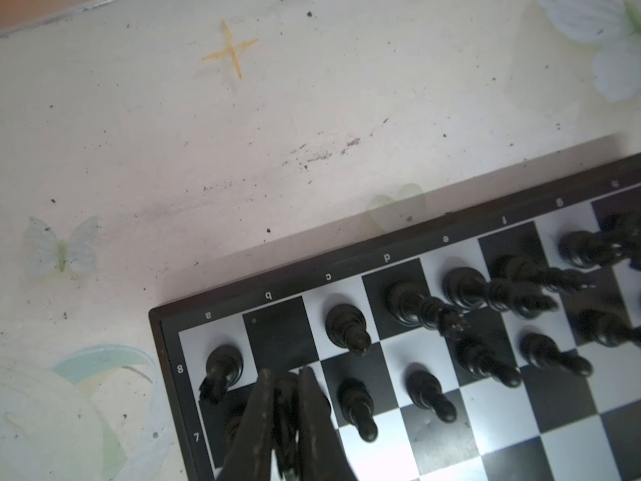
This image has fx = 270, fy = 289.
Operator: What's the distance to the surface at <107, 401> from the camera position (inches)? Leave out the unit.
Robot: 5.5
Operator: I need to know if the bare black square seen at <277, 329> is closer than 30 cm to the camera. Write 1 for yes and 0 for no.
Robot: 1
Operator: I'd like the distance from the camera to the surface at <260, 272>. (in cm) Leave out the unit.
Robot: 15.2
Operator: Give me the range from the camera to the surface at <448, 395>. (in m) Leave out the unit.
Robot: 0.146
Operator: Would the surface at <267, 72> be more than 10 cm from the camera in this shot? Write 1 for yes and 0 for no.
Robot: 1
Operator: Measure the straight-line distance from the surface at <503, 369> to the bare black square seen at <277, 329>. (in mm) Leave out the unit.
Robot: 100
